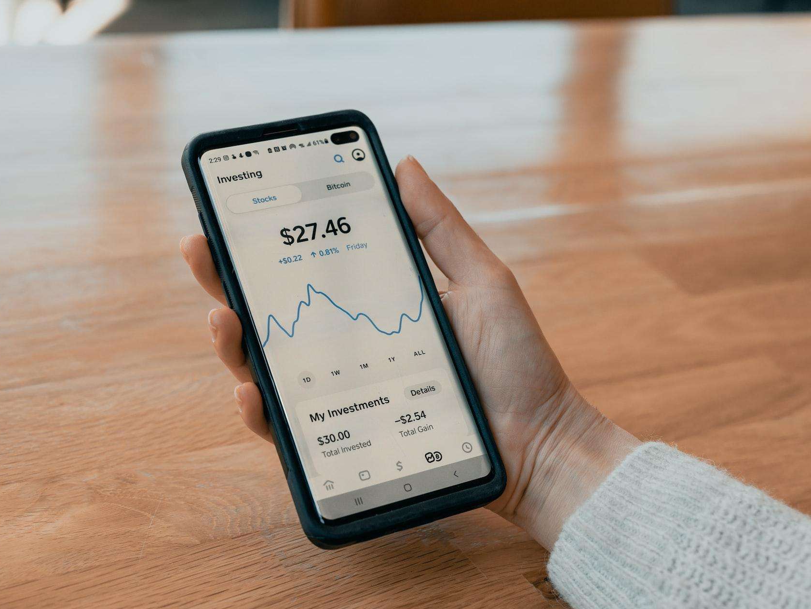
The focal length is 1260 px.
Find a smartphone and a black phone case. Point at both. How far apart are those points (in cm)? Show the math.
Smartphone: pixel (342, 329), depth ≈ 45.8 cm
Black phone case: pixel (263, 376), depth ≈ 44.5 cm
Difference across the image ≈ 3.2 cm
Depth difference = 45.8 - 44.5 = 1.3 cm
Distance = √(difference across the image² + depth difference²) = √(3.2² + 1.3²) = 3.5 cm
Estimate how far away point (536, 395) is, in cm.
47.2
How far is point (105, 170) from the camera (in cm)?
62.1
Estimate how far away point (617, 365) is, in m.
0.526
